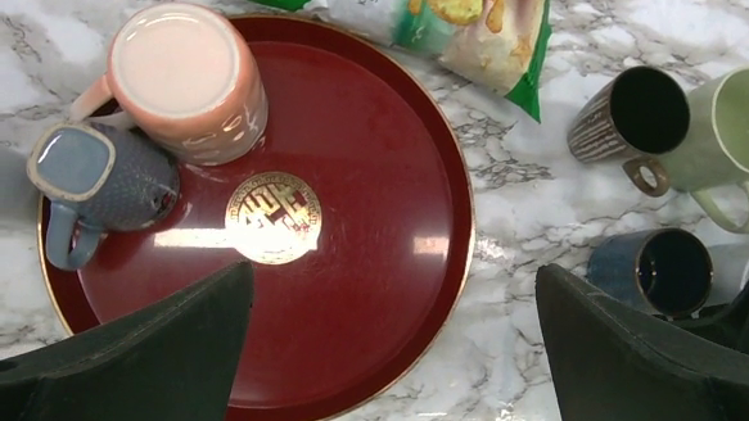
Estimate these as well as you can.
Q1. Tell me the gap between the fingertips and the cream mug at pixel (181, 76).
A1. 22.0 centimeters

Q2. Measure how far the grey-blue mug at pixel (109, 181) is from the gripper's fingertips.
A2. 21.9 centimeters

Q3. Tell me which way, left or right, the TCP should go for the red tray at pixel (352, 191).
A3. left

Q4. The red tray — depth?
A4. 39.6 centimeters

